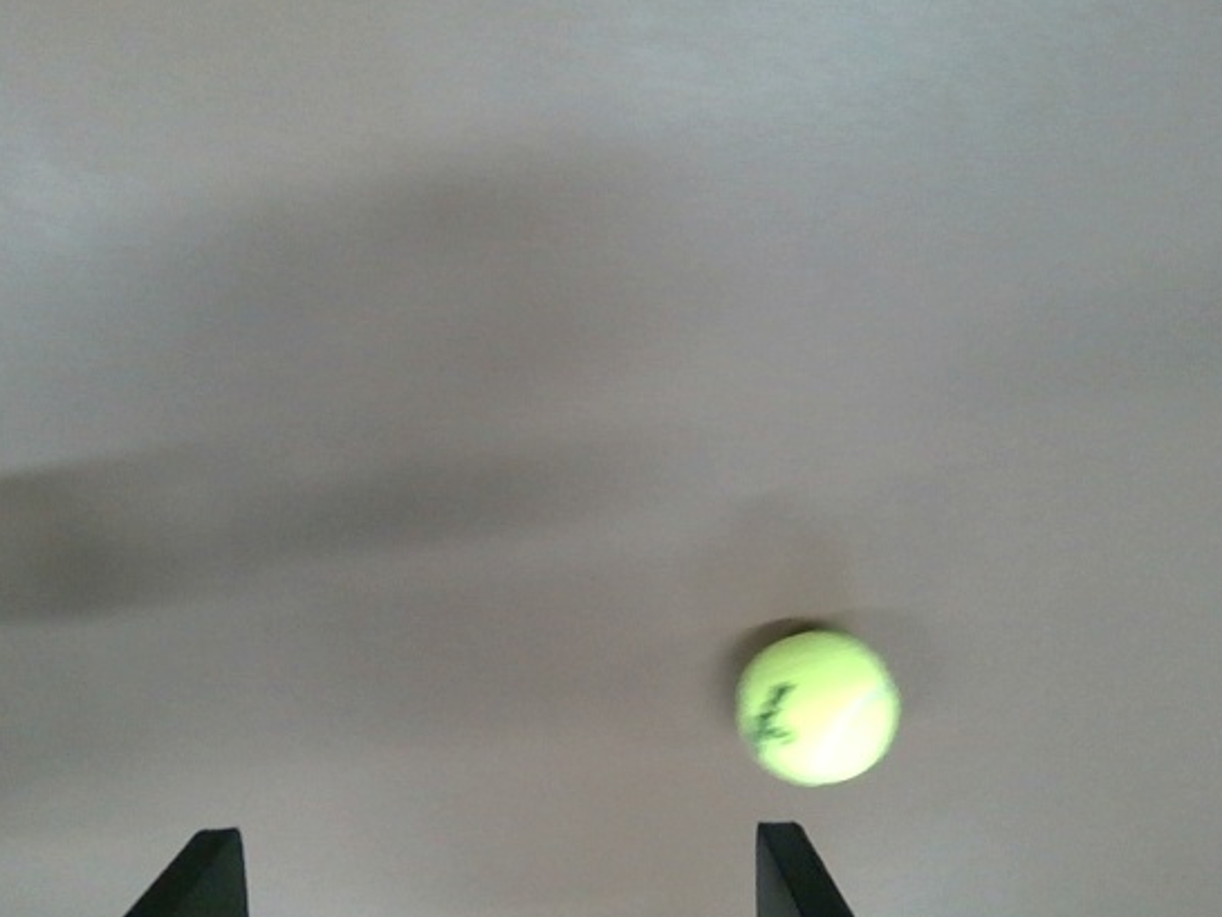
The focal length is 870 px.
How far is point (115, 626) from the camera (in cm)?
44.0
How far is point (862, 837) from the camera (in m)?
0.473
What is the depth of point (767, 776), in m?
0.459
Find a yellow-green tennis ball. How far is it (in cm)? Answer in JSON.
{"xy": [819, 705], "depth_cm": 37.3}
